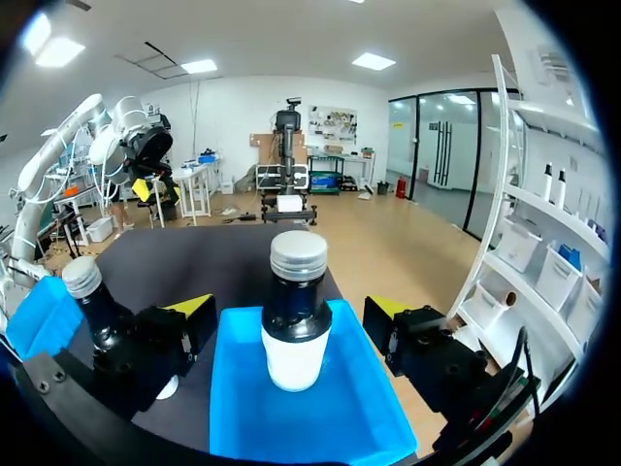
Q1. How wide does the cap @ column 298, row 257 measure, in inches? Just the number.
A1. 1.4

